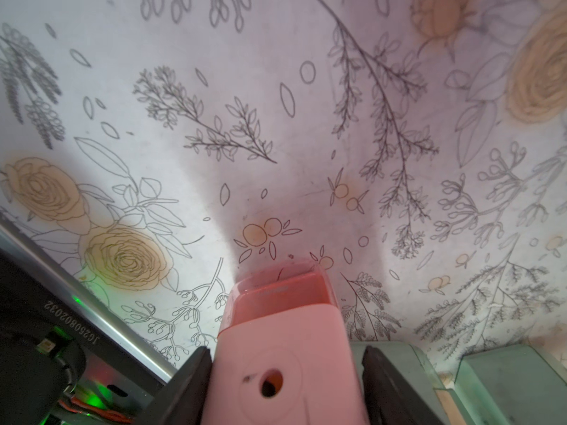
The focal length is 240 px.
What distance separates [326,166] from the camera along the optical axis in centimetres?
10.5

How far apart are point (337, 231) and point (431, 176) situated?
0.165 ft

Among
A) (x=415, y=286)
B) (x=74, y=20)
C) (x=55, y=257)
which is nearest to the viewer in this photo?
(x=74, y=20)

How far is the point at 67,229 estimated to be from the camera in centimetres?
11.0

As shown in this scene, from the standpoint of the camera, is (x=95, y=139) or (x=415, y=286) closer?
(x=95, y=139)

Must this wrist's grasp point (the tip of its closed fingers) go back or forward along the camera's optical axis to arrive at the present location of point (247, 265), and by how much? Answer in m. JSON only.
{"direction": "forward", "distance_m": 0.033}

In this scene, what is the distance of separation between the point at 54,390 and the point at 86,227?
8.2 centimetres

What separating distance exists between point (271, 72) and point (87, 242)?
10.9 cm

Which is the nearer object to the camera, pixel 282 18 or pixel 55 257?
pixel 282 18

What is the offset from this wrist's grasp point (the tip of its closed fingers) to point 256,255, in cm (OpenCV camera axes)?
(-1.7, -3.2, 3.0)

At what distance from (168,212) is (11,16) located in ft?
0.24

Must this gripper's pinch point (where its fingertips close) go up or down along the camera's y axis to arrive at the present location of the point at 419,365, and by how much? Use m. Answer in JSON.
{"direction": "down", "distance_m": 0.040}

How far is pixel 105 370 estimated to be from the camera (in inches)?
5.56

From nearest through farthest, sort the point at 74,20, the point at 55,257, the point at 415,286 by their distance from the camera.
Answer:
the point at 74,20 → the point at 55,257 → the point at 415,286

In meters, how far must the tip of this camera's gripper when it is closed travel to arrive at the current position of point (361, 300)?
0.07

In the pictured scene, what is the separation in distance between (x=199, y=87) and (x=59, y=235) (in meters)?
0.09

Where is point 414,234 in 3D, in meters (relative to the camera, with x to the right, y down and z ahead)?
(0.070, 0.012, 0.125)

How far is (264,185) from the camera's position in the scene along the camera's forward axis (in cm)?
10.7

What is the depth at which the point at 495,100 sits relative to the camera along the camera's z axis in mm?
96

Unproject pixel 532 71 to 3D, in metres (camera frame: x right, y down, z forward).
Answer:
(0.098, -0.052, 0.092)

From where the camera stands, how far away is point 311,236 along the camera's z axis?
0.12m

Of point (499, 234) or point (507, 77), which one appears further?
point (499, 234)

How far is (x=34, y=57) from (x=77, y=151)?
0.03 metres

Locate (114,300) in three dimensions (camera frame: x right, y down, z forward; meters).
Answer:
(-0.092, 0.045, 0.130)

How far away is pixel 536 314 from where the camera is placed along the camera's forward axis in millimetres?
166

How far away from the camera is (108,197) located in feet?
0.34

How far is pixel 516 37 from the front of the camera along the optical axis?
0.09 m
